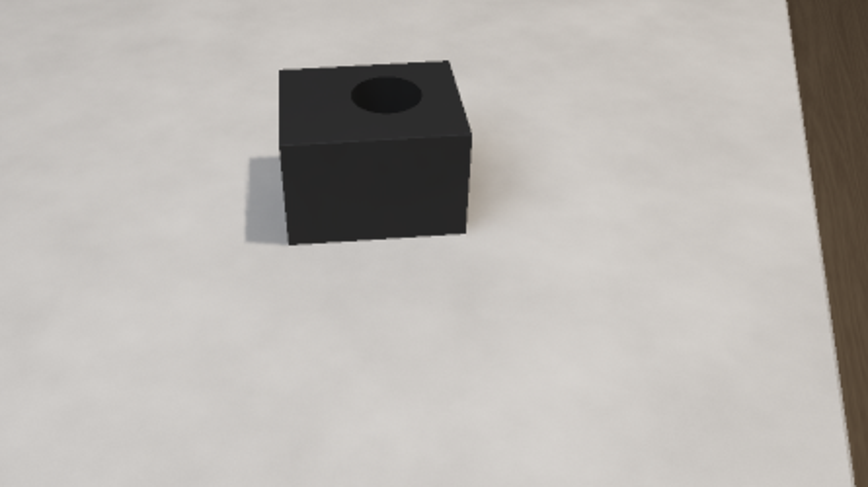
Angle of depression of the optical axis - 40°
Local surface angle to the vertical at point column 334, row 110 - 90°
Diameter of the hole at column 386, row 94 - 35 millimeters
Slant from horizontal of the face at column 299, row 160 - 90°
